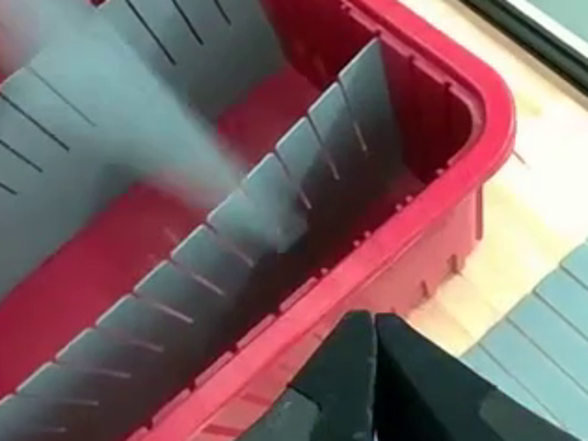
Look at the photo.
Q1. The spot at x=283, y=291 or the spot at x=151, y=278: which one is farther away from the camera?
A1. The spot at x=283, y=291 is the farther one.

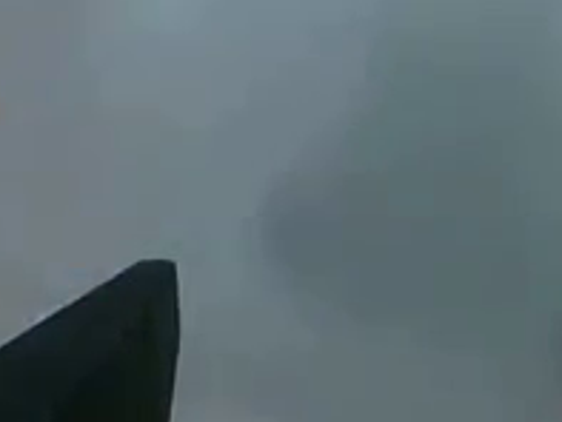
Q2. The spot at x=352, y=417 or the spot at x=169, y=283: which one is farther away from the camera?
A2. The spot at x=352, y=417 is the farther one.

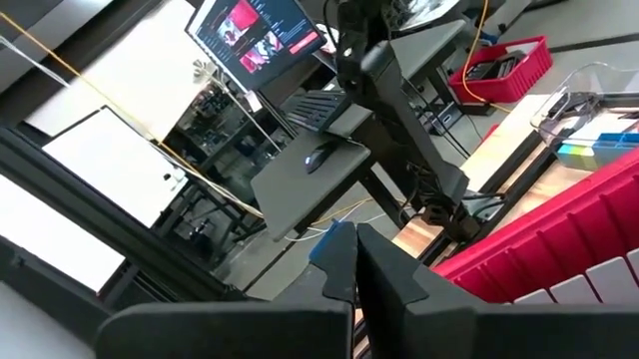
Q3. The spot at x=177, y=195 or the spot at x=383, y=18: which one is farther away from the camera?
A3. The spot at x=177, y=195 is the farther one.

